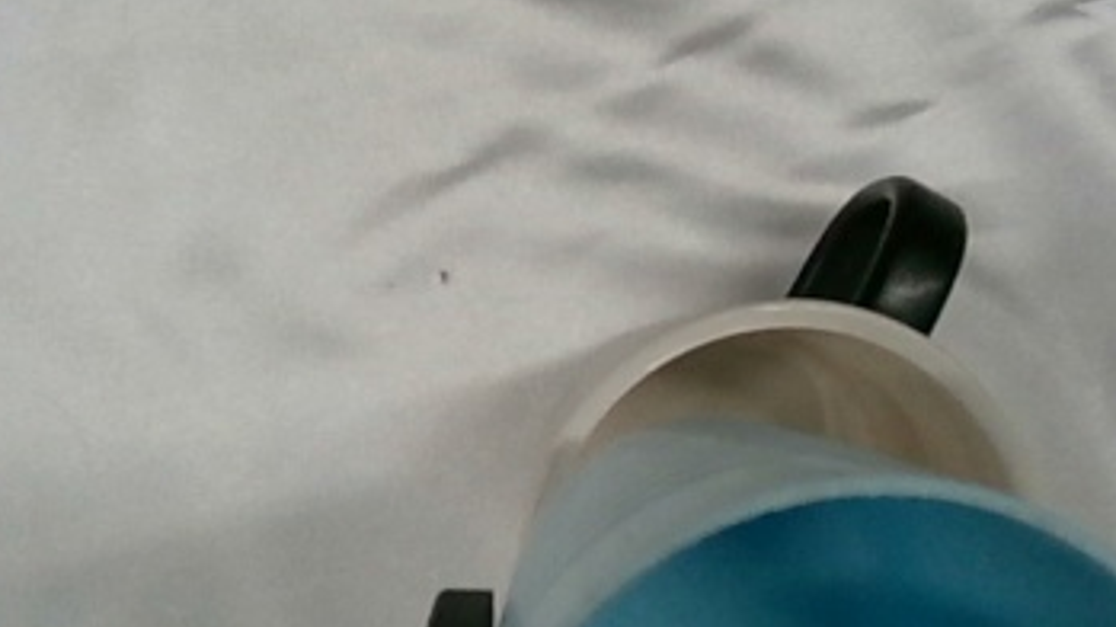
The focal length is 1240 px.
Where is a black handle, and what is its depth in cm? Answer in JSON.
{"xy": [893, 251], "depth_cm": 25.1}
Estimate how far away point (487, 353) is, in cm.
29.9
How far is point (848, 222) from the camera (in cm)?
27.1
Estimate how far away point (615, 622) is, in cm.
21.0
